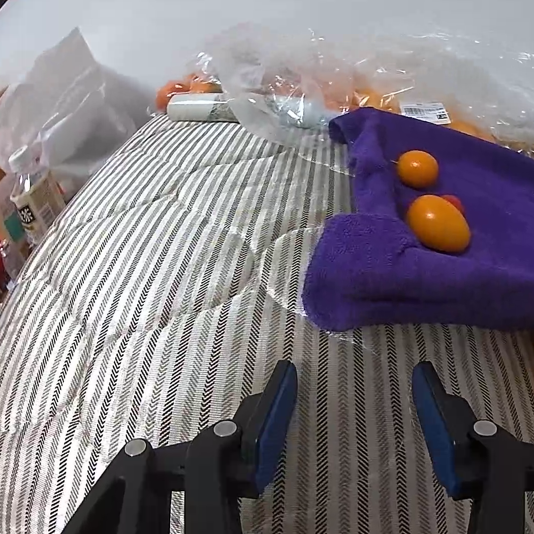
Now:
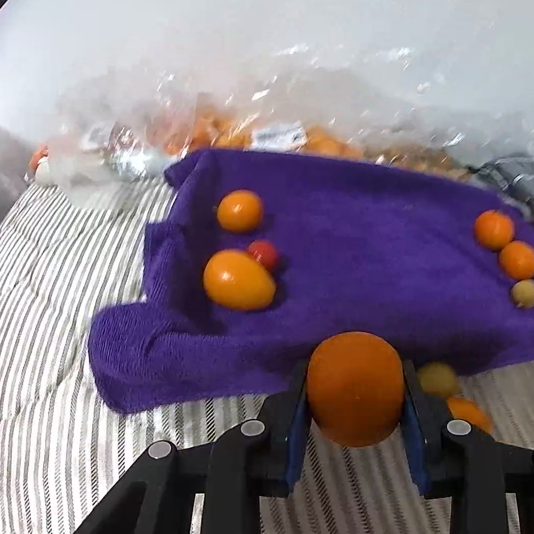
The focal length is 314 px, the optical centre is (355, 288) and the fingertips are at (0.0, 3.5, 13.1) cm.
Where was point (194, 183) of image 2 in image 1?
[376, 134]
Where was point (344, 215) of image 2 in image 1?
[492, 190]
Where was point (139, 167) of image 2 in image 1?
[296, 114]
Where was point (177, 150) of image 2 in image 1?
[337, 105]
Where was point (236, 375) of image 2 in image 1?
[452, 303]
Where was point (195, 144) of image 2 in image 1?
[349, 103]
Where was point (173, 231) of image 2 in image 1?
[382, 166]
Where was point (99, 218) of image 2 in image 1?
[257, 152]
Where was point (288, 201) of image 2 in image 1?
[449, 168]
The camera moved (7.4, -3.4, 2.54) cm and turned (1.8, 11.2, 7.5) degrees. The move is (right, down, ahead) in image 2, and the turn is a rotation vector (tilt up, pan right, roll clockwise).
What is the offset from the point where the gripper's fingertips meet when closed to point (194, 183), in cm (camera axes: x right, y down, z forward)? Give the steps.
In image 1: (376, 134)
Lens distortion: too large to triangulate
Estimated depth ≈ 19.7 cm
Right of the camera ≈ -11.7 cm
Down from the camera ≈ -7.6 cm
Offset = (right, down, depth) - fingertips = (-11.7, -7.6, 19.7) - (0.0, 3.5, 13.1) = (-11.7, -11.1, 6.6) cm
Would the fingertips close on that exact spot? no
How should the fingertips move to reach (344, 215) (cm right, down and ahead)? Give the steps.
In image 1: (492, 190)
Lens distortion: too large to triangulate
Estimated depth ≈ 26.9 cm
Right of the camera = (x - centre x) × depth / focal length = (344 - 355) × 26.9 / 314 = -0.9 cm
Down from the camera = (y - centre y) × depth / focal length = (215 - 288) × 26.9 / 314 = -6.3 cm
Offset = (right, down, depth) - fingertips = (-0.9, -6.3, 26.9) - (0.0, 3.5, 13.1) = (-0.9, -9.8, 13.8) cm
Would the fingertips close on that exact spot? no
